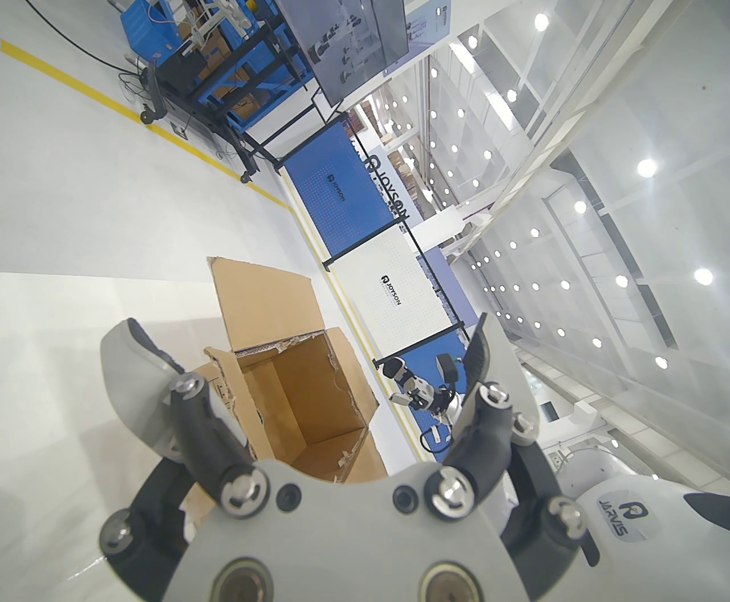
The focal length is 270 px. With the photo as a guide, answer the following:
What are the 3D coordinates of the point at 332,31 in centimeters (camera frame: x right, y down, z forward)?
(-11.8, -190.5, 178.3)

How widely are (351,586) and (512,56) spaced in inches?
226.52

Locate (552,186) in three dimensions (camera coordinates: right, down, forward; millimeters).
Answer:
(3704, -2185, 4795)

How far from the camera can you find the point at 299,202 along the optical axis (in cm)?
346.8

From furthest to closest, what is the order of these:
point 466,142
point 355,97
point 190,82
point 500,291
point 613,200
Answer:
point 500,291, point 466,142, point 613,200, point 355,97, point 190,82

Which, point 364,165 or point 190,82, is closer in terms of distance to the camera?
point 190,82

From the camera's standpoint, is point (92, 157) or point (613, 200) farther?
point (613, 200)

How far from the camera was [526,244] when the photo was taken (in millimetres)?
6179

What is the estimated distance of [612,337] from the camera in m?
5.14

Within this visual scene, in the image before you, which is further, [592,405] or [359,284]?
[592,405]

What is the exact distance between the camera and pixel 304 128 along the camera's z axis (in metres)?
3.23

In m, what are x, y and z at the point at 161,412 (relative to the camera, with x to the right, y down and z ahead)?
(-0.057, 0.033, 0.081)

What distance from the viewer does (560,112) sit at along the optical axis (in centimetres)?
363.2

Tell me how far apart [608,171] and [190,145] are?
5673 mm

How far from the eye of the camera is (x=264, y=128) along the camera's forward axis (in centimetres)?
297.5

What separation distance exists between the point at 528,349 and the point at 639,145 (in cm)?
515.5

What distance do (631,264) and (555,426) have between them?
3.67 metres

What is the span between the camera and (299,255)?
2.88 meters

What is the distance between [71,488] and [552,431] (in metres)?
7.63

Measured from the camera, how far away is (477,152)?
5.57m

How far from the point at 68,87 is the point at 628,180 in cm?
623.4

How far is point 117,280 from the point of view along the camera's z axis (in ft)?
1.28

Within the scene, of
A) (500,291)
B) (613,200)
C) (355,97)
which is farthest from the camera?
(500,291)
